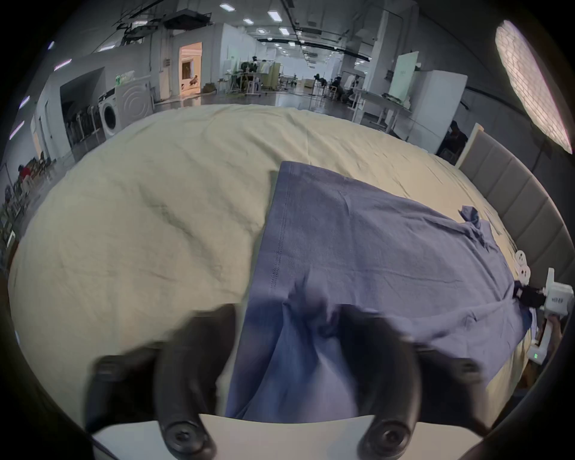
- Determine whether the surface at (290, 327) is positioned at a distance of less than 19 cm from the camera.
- Yep
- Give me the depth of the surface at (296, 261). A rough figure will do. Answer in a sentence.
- The surface at (296, 261) lies at roughly 0.15 m from the camera.
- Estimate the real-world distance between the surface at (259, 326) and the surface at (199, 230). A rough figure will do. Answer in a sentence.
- The actual distance between the surface at (259, 326) and the surface at (199, 230) is close to 0.11 m.
